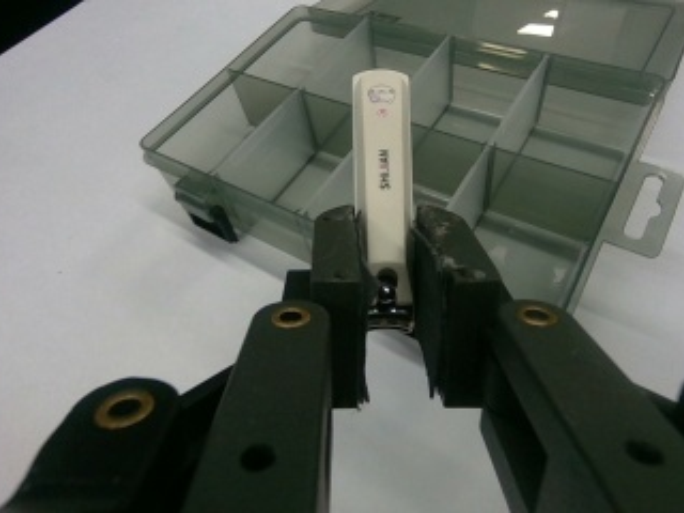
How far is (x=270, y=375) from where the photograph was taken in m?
0.062

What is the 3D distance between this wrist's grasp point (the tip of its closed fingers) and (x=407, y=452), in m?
0.081

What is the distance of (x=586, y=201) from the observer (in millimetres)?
175

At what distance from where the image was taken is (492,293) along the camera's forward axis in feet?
0.255

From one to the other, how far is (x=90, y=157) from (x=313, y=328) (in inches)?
10.90

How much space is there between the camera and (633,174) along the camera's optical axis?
0.550ft

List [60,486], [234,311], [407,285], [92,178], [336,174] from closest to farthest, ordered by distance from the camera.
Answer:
[60,486] → [407,285] → [336,174] → [234,311] → [92,178]

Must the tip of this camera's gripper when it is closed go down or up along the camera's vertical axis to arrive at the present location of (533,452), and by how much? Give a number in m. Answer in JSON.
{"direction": "down", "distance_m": 0.023}

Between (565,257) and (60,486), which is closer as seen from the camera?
(60,486)

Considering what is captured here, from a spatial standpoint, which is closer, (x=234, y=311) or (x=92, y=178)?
(x=234, y=311)

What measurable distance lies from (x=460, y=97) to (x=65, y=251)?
0.227 metres

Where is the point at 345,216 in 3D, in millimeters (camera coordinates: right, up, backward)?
(1, 9, -102)

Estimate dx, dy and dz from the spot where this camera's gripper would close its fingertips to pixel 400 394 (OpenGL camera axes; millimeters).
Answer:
(11, -45, -62)

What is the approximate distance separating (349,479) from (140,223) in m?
0.171

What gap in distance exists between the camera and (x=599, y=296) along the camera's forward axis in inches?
7.18

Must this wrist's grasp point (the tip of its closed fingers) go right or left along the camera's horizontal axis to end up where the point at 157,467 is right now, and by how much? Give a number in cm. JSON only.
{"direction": "left", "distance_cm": 3.2}

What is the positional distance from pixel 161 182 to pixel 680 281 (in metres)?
0.257

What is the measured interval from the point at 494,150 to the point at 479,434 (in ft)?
0.352

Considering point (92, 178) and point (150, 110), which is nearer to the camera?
point (92, 178)

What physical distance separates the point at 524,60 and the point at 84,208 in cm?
24.4

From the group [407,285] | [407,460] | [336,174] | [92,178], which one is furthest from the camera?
[92,178]

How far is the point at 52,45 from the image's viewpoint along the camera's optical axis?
15.33 inches

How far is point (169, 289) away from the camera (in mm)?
220

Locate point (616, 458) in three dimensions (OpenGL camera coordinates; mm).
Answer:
(29, -21, -48)

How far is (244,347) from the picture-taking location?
6.8cm

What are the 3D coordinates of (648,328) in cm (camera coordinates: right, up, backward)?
(11.6, -2.7, -17.1)

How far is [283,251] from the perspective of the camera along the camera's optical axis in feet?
0.725
